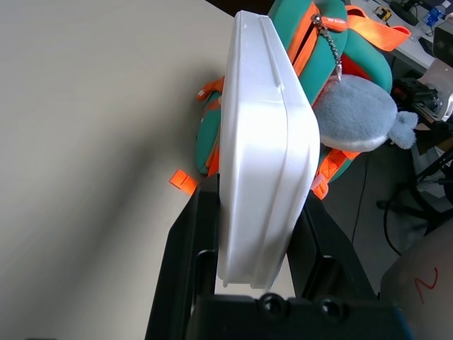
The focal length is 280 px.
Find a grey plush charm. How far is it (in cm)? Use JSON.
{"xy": [357, 115], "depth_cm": 25.5}
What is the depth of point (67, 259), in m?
0.30
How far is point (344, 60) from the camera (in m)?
0.27
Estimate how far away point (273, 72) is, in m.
0.10
